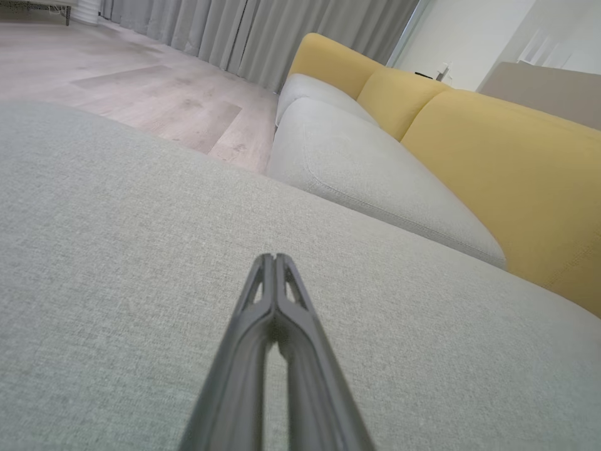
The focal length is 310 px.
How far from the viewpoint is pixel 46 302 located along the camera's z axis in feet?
0.471

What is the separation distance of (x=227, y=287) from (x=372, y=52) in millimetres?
3721

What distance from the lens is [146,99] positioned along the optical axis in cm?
156.0

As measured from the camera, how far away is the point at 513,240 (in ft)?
2.675

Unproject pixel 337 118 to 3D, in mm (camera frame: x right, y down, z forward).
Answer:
(138, -406, 1191)

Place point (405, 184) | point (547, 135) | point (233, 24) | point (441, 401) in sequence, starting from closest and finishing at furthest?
point (441, 401) → point (405, 184) → point (547, 135) → point (233, 24)

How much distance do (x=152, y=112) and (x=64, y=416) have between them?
5.210 feet

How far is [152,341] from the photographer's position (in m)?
0.153

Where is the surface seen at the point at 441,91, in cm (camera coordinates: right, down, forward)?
(68.6, -65.3, 157.3)

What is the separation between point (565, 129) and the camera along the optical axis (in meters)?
0.854

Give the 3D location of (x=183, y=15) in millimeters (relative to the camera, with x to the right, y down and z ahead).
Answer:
(-1187, -2127, 3034)

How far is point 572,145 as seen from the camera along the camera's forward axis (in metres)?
0.797

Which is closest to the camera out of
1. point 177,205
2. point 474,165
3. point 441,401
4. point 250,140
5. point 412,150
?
point 441,401

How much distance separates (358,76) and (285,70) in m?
1.079

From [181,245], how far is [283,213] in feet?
0.436

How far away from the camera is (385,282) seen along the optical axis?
295 mm

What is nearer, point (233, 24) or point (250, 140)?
point (250, 140)

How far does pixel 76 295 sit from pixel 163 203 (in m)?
0.113

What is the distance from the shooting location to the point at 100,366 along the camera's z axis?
0.435ft

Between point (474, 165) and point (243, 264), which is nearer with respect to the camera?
point (243, 264)

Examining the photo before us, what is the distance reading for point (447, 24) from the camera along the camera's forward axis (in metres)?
2.373

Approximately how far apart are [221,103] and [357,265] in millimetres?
2104

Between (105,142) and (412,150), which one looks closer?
(105,142)
